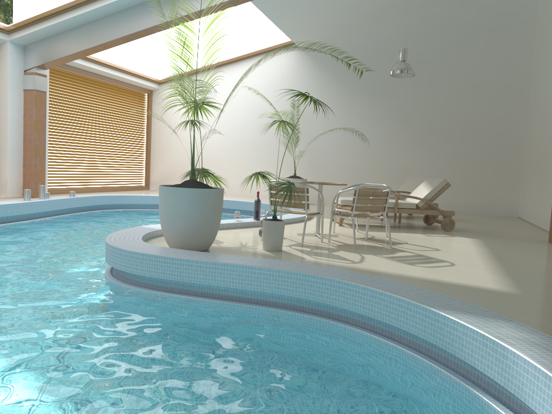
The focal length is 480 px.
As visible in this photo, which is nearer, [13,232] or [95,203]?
[13,232]

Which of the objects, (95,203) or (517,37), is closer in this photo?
(95,203)

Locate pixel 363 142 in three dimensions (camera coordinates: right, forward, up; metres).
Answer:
(2.29, 12.51, 1.70)

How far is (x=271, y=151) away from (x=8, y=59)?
21.7 ft

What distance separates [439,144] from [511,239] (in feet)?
17.1

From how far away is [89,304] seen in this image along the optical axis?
3743 millimetres

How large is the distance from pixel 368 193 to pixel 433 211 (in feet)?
8.70

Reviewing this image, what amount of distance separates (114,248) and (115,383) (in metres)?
2.19

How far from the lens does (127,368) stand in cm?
263

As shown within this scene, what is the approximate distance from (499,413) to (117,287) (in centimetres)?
318

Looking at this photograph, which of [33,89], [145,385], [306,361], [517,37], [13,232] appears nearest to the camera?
[145,385]

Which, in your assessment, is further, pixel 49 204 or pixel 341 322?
pixel 49 204

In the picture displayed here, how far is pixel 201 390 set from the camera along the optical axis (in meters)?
2.42

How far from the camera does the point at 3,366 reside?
2574 mm

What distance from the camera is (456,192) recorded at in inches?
467

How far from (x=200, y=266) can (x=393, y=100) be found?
9.52 metres

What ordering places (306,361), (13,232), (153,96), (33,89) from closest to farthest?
(306,361) < (13,232) < (33,89) < (153,96)

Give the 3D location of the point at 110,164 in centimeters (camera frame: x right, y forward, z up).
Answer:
(-455, 1317, 118)

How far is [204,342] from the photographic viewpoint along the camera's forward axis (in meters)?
3.07

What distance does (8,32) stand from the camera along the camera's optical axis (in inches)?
360

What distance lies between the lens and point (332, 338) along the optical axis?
326 cm

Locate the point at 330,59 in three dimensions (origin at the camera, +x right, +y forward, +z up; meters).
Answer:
(1.43, 12.65, 3.92)

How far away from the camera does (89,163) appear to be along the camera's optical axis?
488 inches
